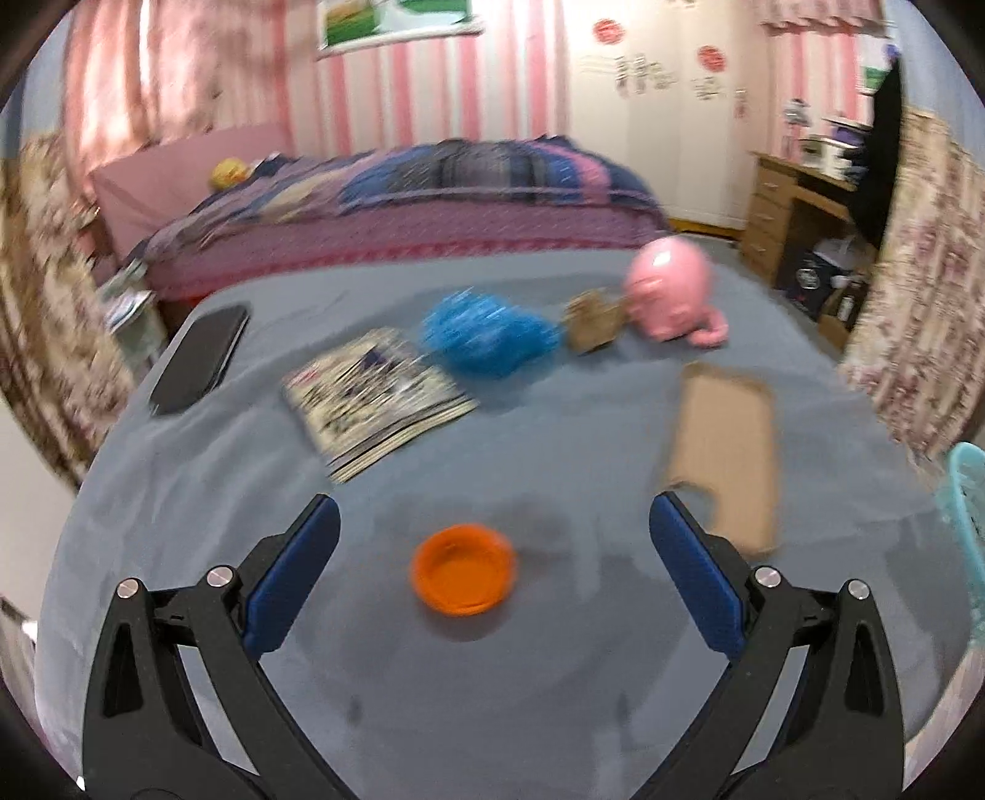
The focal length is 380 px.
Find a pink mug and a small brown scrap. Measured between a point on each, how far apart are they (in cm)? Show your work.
Pink mug: pixel (673, 288), depth ≈ 26.8 cm
Small brown scrap: pixel (593, 319), depth ≈ 27.2 cm
Offset in the image plane ≈ 7.3 cm
Depth offset = 27.2 − 26.8 = 0.4 cm
Total distance = √(offset in the image plane² + depth offset²) = √(7.3² + 0.4²) = 7.3 cm
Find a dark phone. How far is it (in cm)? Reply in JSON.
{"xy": [198, 359], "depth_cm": 27.8}
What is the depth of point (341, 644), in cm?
12.9
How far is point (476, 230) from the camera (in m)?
1.095
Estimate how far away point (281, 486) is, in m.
0.194
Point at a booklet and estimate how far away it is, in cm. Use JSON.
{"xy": [375, 399], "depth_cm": 22.7}
